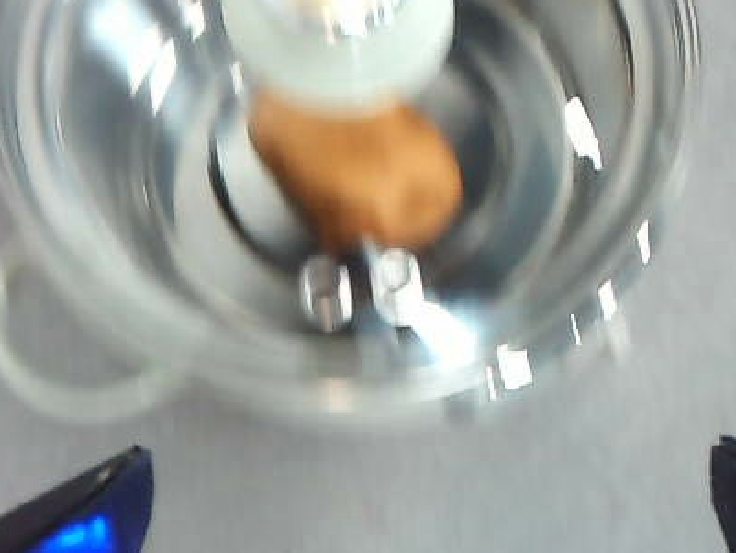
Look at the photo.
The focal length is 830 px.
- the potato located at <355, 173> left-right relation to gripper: Left
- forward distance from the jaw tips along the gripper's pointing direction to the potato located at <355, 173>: 196 mm
